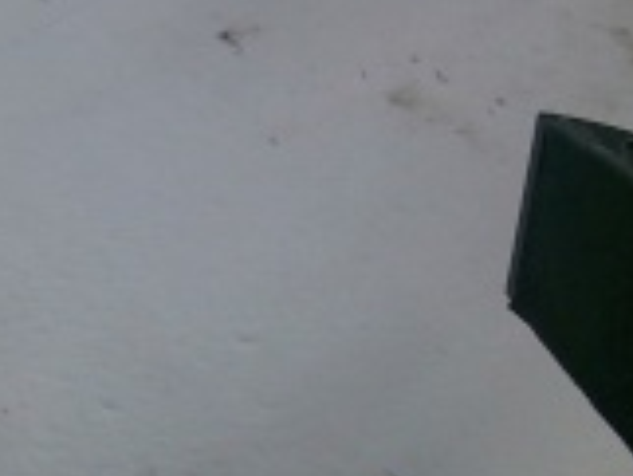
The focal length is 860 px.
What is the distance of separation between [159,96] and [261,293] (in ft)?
0.22

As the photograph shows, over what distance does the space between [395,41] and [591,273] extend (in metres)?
0.16

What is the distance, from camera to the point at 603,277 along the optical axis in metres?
0.10

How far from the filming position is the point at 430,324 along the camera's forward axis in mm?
187

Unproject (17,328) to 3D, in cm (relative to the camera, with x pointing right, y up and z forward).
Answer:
(-6.0, -1.9, 16.7)

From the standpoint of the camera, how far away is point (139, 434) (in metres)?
0.16

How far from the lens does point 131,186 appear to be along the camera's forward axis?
0.20 metres

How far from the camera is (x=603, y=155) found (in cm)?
9.7

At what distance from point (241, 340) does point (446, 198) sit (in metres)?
0.07

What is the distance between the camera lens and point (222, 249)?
0.19m

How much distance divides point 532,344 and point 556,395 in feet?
0.04

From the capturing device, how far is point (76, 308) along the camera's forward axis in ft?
0.57

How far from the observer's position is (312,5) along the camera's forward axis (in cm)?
25.8

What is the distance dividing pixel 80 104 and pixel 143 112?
0.02 meters

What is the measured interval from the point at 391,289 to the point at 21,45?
0.12 metres

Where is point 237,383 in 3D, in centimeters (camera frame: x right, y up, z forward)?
(-1.6, -2.8, 16.9)

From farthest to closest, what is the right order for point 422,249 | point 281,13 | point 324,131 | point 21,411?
point 281,13 > point 324,131 > point 422,249 > point 21,411

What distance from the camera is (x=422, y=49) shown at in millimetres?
251

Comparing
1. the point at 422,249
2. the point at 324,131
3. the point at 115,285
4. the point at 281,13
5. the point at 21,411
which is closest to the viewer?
the point at 21,411

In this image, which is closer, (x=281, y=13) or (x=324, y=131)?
(x=324, y=131)

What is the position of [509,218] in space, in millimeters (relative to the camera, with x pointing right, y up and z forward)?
(42, 5, 211)

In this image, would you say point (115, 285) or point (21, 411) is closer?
point (21, 411)

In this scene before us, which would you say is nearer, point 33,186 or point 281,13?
point 33,186
